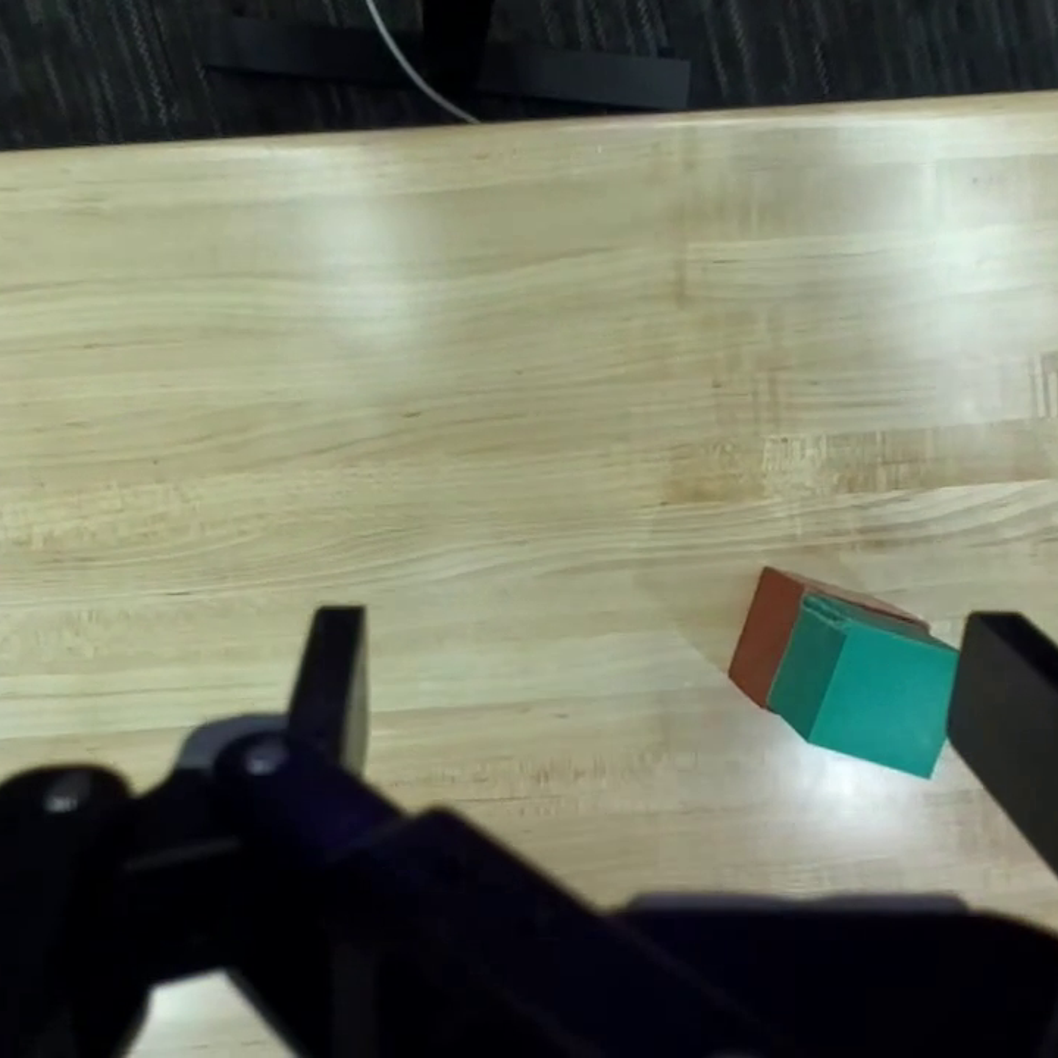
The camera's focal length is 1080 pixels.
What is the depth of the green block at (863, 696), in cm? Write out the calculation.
Real span ≈ 4.8 cm
Edges: (845, 751), (889, 617)
Span in pixels = √((889 - 845)² + (751 - 617)²) = 141 px
Depth = focal length × real span / span in pixels = 1080 × 4.8 / 141 = 36.8 cm
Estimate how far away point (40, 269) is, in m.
0.43
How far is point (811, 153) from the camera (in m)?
0.44
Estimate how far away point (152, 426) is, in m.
0.44
